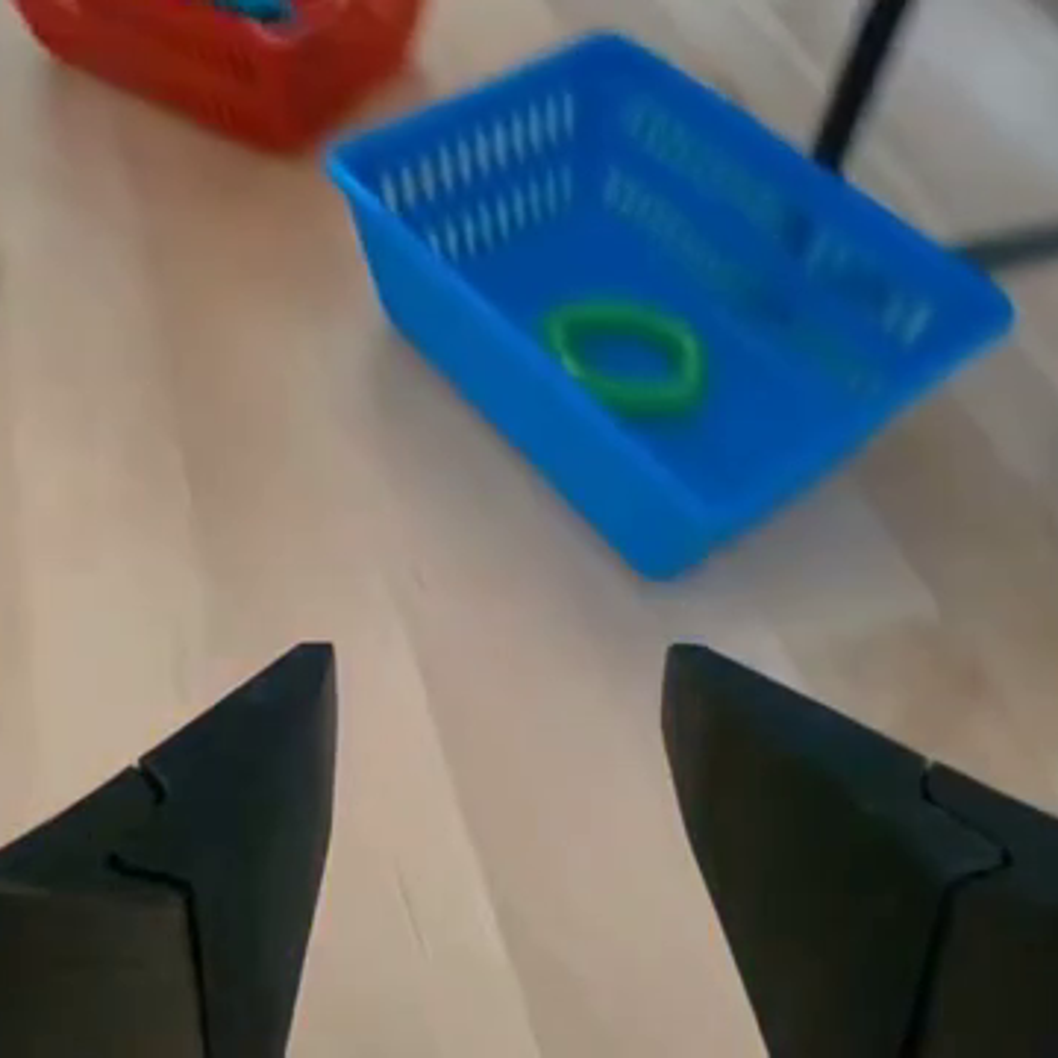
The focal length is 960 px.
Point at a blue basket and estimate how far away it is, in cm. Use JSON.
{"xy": [586, 186], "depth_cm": 32.5}
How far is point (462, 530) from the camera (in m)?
0.267
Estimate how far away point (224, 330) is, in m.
0.305
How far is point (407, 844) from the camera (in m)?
0.220
